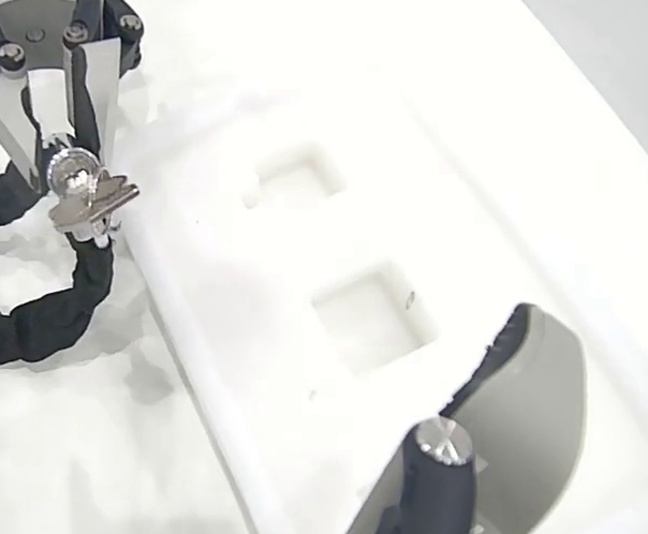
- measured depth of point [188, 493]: 10.4 in
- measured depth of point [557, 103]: 15.6 in
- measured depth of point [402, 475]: 3.2 in
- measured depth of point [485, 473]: 3.3 in
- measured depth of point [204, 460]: 10.7 in
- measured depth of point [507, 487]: 3.3 in
